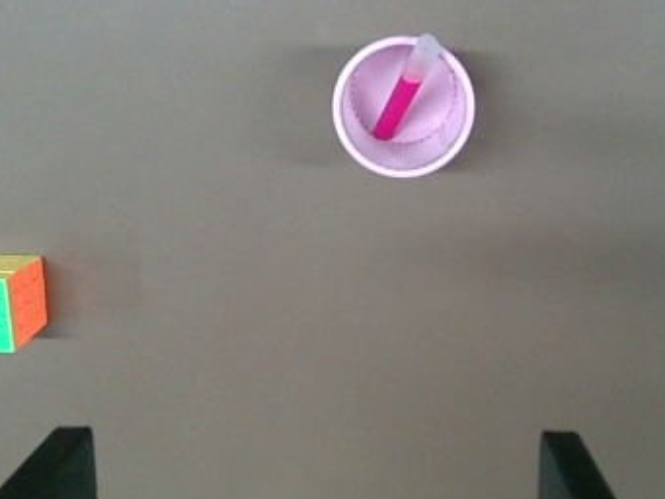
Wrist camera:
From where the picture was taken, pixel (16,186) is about 61.3 centimeters away.
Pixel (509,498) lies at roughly 66.0 centimeters from the camera.
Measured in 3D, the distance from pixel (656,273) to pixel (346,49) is 30.0 centimeters.
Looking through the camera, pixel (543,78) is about 55.2 centimeters away.
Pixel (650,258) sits 58.6 centimeters from the camera.
